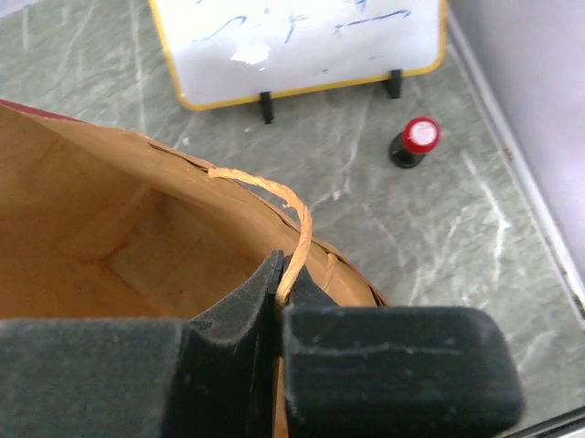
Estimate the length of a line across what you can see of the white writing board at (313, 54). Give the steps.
True span ≈ 30.0 cm
Opposite edges: (165, 54), (441, 54)
Span in the image = 441 - 165 = 276 px
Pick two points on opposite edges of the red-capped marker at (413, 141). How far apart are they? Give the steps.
True span ≈ 3.1 cm
Opposite edges: (403, 132), (426, 153)
Span in the image = sqrt((426 - 403)^2 + (153 - 132)^2) = 31 px
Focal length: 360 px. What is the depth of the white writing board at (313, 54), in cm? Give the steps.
Distance = focal length * true span / span in the image = 360 * 30.0 / 276 = 39.1 cm
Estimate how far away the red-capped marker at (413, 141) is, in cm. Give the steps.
Distance = focal length * true span / span in the image = 360 * 3.1 / 31 = 36.0 cm
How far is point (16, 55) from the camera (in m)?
0.46
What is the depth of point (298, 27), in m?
0.38
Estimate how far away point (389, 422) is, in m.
0.04
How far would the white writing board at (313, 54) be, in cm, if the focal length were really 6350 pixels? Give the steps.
Distance = focal length * true span / span in the image = 6350 * 30.0 / 276 = 690.2 cm
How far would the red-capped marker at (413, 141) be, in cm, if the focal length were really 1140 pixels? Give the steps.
Distance = focal length * true span / span in the image = 1140 * 3.1 / 31 = 114.0 cm
